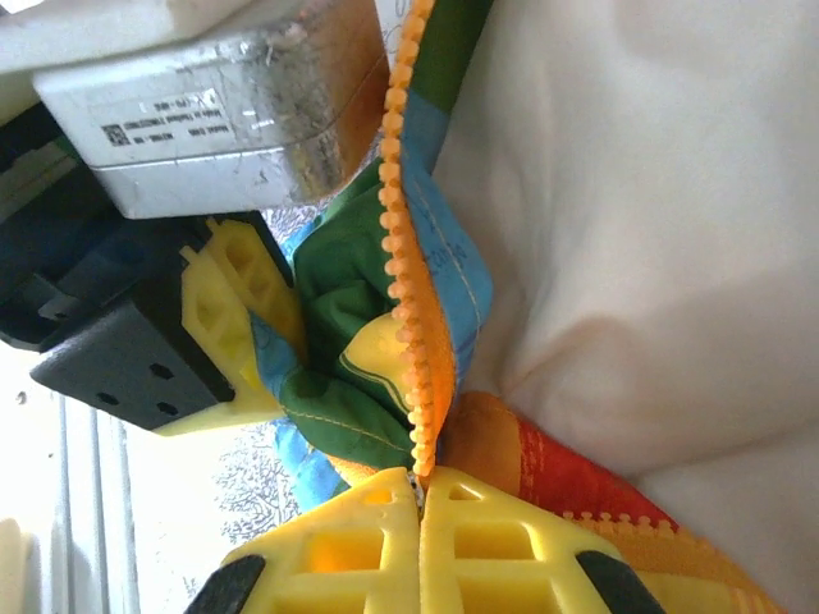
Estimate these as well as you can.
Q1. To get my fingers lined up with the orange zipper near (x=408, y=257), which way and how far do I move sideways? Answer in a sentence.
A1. Relative to the jaws, the side-to-side position of the orange zipper near (x=408, y=257) is 0.2 cm left.

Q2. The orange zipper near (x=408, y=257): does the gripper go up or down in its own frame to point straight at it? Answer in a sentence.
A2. To aim directly at the orange zipper near (x=408, y=257), the end effector must shift, in its own frame, up.

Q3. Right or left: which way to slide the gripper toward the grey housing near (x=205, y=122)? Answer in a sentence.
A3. Compared with the jaws, the grey housing near (x=205, y=122) is off to the left.

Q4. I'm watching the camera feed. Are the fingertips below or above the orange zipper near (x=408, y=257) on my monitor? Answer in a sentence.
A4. In the 2D image, the fingertips are below the orange zipper near (x=408, y=257).

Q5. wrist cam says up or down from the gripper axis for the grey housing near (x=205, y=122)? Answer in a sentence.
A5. The gripper, to aim squarely at the grey housing near (x=205, y=122), must move in the image up.

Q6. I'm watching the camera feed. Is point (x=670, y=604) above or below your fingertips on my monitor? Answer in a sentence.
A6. Point (x=670, y=604) appears below the fingertips in the picture.

